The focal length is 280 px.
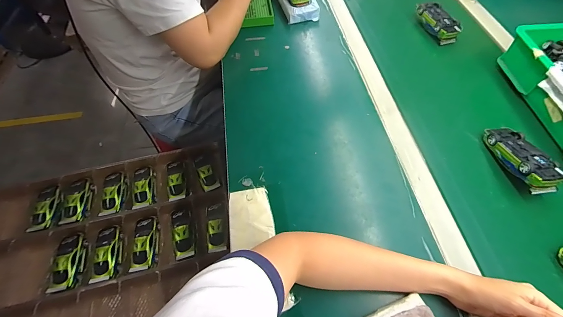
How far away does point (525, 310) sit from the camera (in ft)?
0.97

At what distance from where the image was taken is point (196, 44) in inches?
22.63

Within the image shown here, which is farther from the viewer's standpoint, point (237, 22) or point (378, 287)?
point (237, 22)

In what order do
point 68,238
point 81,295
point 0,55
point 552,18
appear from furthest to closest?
1. point 0,55
2. point 552,18
3. point 68,238
4. point 81,295

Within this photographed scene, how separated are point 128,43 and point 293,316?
0.64 m

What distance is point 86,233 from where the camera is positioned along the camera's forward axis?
67.5 cm

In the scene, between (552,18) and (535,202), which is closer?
(535,202)

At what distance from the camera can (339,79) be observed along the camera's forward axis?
0.61 meters

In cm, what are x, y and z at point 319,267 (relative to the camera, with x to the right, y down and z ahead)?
(4.7, 13.4, 34.3)

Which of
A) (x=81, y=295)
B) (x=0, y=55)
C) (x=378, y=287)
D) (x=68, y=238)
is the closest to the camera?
(x=378, y=287)

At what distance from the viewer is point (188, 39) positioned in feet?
1.86

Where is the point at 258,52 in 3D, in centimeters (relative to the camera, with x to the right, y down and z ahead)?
(-5.3, -24.8, 66.0)

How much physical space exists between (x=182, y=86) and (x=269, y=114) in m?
0.33

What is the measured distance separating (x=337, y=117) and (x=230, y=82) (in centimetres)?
24.3

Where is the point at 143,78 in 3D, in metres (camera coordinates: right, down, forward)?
(-0.351, -0.202, 0.715)

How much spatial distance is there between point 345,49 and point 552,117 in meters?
0.41

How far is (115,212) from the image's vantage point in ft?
2.27

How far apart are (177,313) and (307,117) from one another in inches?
17.23

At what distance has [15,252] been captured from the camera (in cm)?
68.3

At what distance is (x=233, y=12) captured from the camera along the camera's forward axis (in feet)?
2.02

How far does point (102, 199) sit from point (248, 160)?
0.47m

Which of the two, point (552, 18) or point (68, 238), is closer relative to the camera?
point (68, 238)

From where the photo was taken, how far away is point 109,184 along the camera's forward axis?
74.5 centimetres
